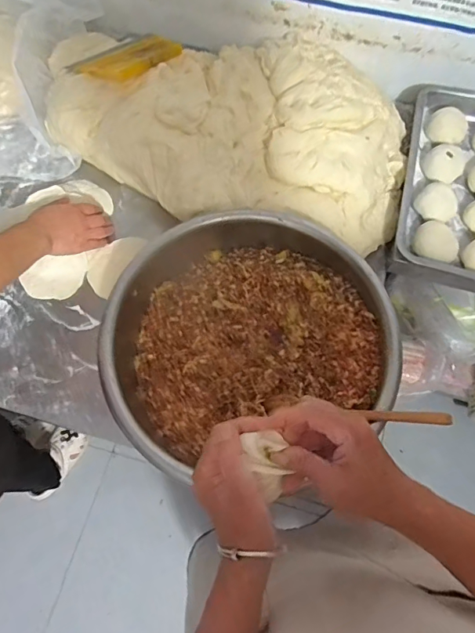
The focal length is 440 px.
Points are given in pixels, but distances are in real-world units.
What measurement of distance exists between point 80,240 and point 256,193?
0.973 ft

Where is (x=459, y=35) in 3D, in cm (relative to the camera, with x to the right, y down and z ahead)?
(40.1, -50.8, 78.7)

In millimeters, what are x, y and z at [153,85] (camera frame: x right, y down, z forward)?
(-144, -394, 744)

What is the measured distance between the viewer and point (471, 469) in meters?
1.376

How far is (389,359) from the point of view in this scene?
569mm

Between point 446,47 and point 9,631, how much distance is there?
5.841ft

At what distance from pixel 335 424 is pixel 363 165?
1.649 feet

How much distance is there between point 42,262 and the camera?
0.745 m

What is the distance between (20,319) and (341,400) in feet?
1.717

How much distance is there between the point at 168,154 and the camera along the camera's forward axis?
70.9cm

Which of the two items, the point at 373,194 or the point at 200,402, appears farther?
the point at 373,194

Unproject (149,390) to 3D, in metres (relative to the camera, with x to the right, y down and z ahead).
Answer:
(-0.126, 0.105, 0.620)

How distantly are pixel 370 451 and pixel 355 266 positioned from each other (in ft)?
1.043

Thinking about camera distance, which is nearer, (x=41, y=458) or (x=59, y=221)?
(x=59, y=221)

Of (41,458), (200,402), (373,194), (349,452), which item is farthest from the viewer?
(41,458)

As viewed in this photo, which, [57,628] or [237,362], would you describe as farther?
[57,628]

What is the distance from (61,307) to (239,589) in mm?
530

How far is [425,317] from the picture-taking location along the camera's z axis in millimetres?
980

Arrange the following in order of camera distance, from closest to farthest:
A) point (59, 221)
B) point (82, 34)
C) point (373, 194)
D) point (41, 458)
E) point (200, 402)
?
point (200, 402) → point (59, 221) → point (373, 194) → point (82, 34) → point (41, 458)

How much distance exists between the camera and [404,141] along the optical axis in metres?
0.815

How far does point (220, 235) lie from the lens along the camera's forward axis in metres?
0.704

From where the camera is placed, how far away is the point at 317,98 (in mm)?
718

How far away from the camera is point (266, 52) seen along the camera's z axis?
30.90 inches
